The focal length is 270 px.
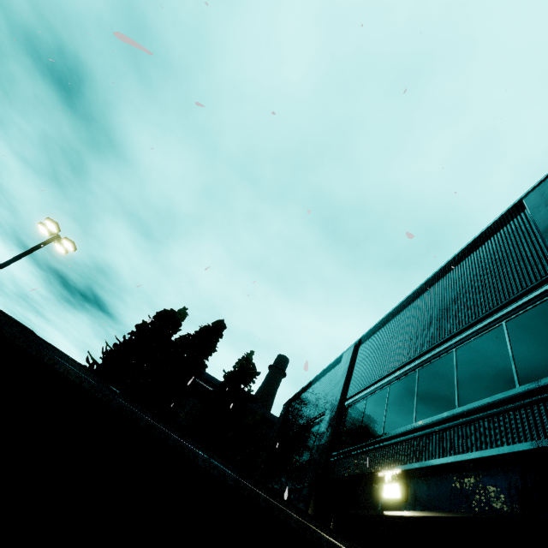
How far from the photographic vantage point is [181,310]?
1092 inches

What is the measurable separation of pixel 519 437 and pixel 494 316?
7.32 ft

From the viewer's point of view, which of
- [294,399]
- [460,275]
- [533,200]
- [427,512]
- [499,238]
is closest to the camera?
[427,512]

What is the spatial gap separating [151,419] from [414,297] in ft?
25.5

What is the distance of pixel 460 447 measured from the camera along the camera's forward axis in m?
4.27

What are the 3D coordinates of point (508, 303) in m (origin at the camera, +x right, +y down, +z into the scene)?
(4.23, 0.53, 4.95)

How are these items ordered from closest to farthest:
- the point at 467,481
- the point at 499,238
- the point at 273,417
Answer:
the point at 467,481
the point at 499,238
the point at 273,417

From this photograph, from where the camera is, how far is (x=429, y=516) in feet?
13.3

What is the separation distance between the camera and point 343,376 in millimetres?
10148

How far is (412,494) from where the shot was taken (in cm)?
464

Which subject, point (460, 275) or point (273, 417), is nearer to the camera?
point (460, 275)

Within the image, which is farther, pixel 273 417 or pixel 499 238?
pixel 273 417

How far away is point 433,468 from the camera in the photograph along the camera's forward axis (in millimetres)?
4293

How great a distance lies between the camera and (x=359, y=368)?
9766mm

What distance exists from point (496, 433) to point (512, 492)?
74cm

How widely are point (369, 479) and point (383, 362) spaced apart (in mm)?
3327

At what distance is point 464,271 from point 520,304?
2320mm

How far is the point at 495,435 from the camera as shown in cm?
386

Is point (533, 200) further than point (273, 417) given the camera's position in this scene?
No

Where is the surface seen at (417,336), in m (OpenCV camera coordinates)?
(3.79, 1.66, 7.24)

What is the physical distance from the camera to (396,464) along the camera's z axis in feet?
17.7

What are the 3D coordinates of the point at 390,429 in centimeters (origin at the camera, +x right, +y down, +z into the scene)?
(272, 362, 638)

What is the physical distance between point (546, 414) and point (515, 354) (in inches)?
47.4
